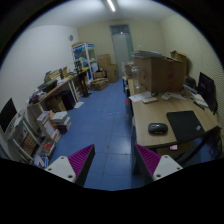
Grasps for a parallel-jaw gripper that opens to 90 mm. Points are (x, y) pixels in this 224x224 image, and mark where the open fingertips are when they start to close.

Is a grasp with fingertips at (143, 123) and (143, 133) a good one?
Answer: No

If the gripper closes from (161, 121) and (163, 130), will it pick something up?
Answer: No

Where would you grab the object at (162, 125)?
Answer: [[160, 122], [162, 135]]

